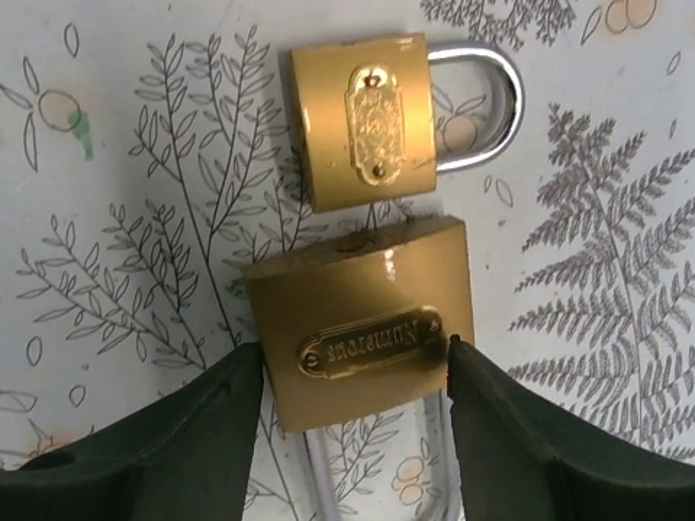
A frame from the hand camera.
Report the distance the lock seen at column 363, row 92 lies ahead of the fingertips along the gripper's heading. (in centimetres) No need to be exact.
Roughly 3 centimetres ahead of the tips.

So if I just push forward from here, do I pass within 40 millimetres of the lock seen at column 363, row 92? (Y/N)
N

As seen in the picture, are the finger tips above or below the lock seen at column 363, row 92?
The finger tips appear below the lock seen at column 363, row 92 in the picture.

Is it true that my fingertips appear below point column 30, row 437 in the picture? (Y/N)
N.

